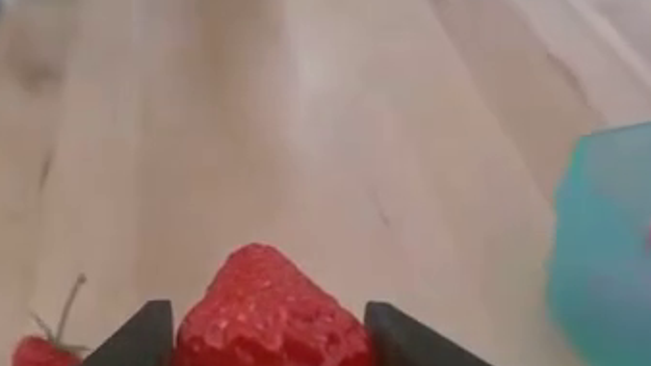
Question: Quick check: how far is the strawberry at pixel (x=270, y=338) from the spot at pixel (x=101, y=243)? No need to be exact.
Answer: The estimated distance from the spot at pixel (x=101, y=243) to the strawberry at pixel (x=270, y=338) is 22 cm.

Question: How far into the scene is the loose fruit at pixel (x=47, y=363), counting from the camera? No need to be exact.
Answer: The camera is separated from the loose fruit at pixel (x=47, y=363) by 22 cm.

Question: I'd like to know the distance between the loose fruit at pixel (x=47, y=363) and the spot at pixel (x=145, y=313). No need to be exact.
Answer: The straight-line distance between the loose fruit at pixel (x=47, y=363) and the spot at pixel (x=145, y=313) is 15 cm.

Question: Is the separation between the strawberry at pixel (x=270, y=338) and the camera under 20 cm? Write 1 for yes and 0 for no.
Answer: 1

